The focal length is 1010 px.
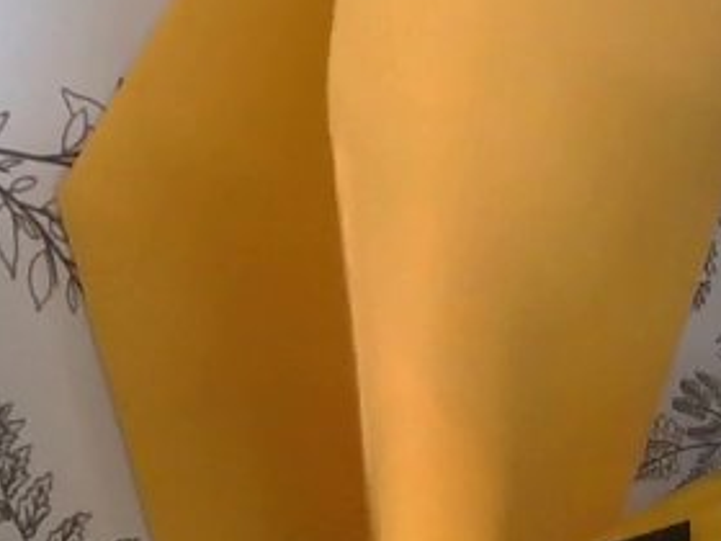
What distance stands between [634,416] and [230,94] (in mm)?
79

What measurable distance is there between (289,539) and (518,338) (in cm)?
3.9

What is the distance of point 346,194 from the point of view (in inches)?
3.79

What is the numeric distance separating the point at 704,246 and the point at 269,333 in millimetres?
85

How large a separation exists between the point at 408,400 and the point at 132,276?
0.100 ft

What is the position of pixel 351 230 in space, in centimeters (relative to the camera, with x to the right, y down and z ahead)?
(-0.1, -0.4, 9.7)

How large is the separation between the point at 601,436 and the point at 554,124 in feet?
0.143

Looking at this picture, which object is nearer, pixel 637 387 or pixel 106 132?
pixel 106 132

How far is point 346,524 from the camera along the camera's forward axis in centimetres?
9.7

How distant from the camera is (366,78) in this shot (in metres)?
0.100

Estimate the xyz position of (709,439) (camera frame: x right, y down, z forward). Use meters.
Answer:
(0.056, 0.027, 0.158)

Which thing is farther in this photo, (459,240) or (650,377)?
(650,377)

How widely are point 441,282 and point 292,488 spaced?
0.027 m

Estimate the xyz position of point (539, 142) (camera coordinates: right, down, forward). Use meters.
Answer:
(0.021, -0.015, 0.122)

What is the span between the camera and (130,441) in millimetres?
98

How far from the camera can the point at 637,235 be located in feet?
0.461

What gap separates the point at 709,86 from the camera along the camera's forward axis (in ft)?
0.498

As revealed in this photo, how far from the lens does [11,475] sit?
92mm

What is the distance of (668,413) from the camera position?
15.2 centimetres

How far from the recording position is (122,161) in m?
0.096
